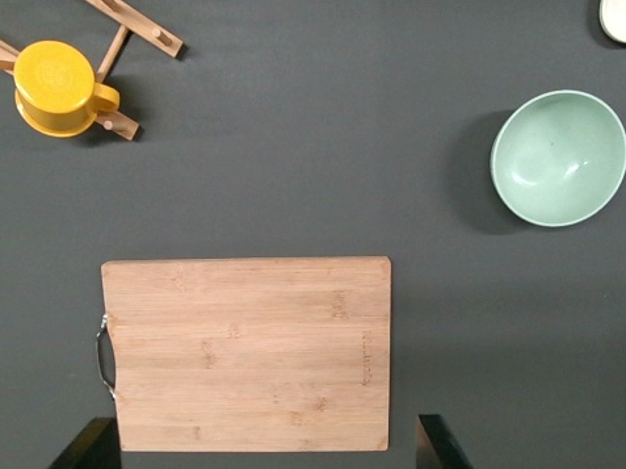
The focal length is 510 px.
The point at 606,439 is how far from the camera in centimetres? 61.8 cm
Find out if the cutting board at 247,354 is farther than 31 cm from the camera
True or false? true
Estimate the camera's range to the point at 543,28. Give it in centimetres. 55.3 cm
